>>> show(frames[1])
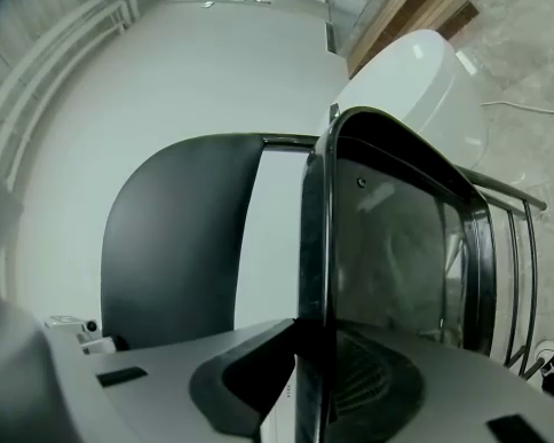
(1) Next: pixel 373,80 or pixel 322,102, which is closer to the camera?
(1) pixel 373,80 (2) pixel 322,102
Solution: (1) pixel 373,80
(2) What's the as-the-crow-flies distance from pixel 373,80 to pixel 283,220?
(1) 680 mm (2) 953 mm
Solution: (1) 680 mm
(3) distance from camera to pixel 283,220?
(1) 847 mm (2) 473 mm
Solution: (1) 847 mm
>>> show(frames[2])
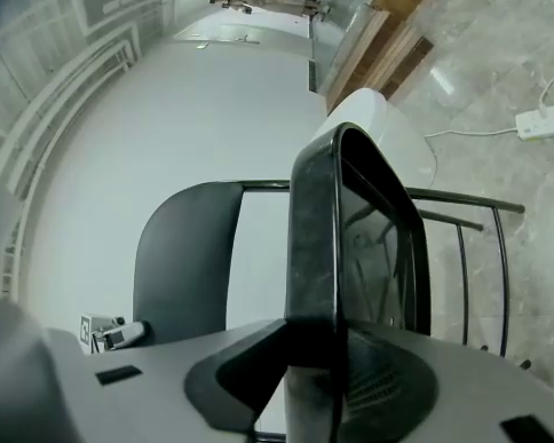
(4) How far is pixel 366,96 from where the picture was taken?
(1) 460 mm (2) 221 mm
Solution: (1) 460 mm
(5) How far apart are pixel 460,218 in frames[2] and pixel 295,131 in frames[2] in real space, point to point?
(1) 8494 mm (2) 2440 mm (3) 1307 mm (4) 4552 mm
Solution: (3) 1307 mm
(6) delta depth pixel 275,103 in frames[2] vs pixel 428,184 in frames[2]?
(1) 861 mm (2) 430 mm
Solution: (1) 861 mm
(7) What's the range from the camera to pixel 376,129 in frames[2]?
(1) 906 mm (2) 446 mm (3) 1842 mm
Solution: (2) 446 mm
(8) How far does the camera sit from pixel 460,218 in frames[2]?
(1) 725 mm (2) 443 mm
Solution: (2) 443 mm
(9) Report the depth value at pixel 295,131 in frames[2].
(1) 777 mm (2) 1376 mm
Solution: (2) 1376 mm
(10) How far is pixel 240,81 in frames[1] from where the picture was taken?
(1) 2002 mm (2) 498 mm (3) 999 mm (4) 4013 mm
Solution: (3) 999 mm
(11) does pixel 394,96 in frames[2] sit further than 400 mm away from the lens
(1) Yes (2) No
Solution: (1) Yes
